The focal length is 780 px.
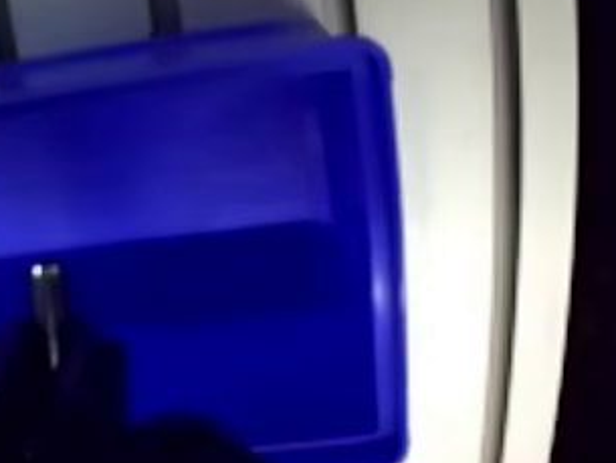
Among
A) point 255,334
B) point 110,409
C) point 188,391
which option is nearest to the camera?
point 110,409

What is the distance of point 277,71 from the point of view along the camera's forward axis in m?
0.151

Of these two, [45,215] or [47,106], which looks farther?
[45,215]

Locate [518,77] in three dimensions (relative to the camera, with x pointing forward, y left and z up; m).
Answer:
(0.234, -0.067, 0.048)

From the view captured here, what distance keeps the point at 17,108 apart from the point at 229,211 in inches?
3.81

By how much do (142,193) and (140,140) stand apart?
0.055 feet

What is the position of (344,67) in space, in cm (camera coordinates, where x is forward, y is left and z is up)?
(15.5, -0.8, 3.3)

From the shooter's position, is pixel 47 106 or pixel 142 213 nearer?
pixel 47 106

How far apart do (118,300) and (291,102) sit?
0.271ft

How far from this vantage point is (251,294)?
239mm

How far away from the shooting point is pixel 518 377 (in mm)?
268

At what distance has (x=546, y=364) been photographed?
0.877 feet

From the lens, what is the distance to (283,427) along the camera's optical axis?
0.192 metres

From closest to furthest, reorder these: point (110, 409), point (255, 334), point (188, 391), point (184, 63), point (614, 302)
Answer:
point (110, 409) → point (184, 63) → point (188, 391) → point (255, 334) → point (614, 302)

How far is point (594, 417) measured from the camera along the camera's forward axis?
4.766 feet

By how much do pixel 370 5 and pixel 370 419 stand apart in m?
0.116

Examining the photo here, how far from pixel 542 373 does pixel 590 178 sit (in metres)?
1.079

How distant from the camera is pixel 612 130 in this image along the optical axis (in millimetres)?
1234

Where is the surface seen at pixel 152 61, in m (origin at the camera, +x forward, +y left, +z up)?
(0.169, 0.034, 0.038)

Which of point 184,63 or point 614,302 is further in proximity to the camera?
point 614,302

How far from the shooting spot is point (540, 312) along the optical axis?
259mm

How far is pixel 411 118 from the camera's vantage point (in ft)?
0.760
